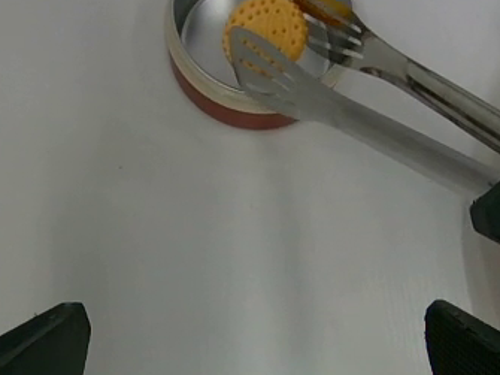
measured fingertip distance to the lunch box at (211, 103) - 9.1 inches
